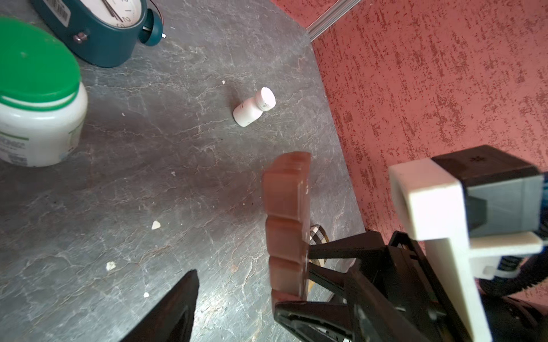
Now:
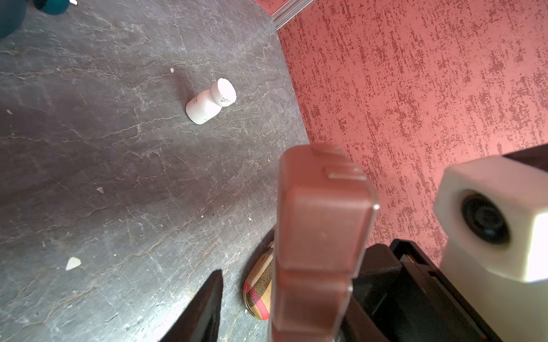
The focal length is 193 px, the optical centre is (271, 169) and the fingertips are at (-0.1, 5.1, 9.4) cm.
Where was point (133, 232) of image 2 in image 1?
[194, 208]
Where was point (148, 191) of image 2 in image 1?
[205, 178]
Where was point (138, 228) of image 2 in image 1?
[197, 206]
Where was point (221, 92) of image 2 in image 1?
[263, 99]
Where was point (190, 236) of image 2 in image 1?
[234, 219]
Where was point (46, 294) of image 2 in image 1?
[140, 244]
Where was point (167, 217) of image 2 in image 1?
[218, 200]
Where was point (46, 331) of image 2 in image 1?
[139, 269]
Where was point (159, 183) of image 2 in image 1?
[212, 172]
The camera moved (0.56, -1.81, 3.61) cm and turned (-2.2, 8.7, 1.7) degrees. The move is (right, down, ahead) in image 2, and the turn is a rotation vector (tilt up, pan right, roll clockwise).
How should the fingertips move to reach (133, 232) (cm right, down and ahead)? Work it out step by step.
Match in image 1: (194, 208)
Lens distortion: small
Corrected for the turn = (194, 208) rotated by (2.2, -8.7, -1.7) degrees = (160, 206)
Parallax in x = 160 - 133 = 27 px
Pixels from centre = 160 - 271 = -111 px
Depth = (focal length * move right - pixels from centre * move ahead) / parallax = (193 * 0.56 - (-111) * 3.61) / 27 = (108.08 - (-400.71)) / 27 = 508.79 / 27 = 18.8 cm
Right of the camera ≈ -13.5 cm
Down from the camera ≈ 5.7 cm
Offset = (right, down, depth) - fingertips = (-13.5, 5.7, 18.8) - (-0.1, 5.1, 9.4) = (-13.4, 0.6, 9.4) cm
Between the fingers? no
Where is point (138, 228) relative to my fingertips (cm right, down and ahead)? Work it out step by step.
Match in image 1: (197, 206)
Lens distortion: small
Corrected for the turn = (197, 206) rotated by (2.2, -8.7, -1.7) degrees = (163, 204)
Parallax in x = 163 - 138 = 25 px
Pixels from centre = 163 - 271 = -108 px
Depth = (focal length * move right - pixels from centre * move ahead) / parallax = (193 * 0.56 - (-108) * 3.61) / 25 = (108.08 - (-389.88)) / 25 = 497.96 / 25 = 19.9 cm
Right of the camera ≈ -13.8 cm
Down from the camera ≈ 5.7 cm
Offset = (right, down, depth) - fingertips = (-13.8, 5.7, 19.9) - (-0.1, 5.1, 9.4) = (-13.7, 0.6, 10.5) cm
Between the fingers? no
